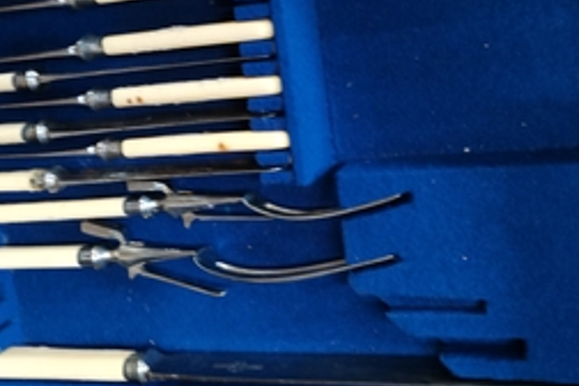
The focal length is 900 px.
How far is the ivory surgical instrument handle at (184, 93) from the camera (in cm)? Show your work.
Edges: (110, 99), (281, 83)
True size ≈ 11.4 cm
Size in the image = √((281 - 110)² + (99 - 83)²) = 172 px
Distance = focal length · true size / size in the image = 900 · 11.4 / 172 = 59.7 cm
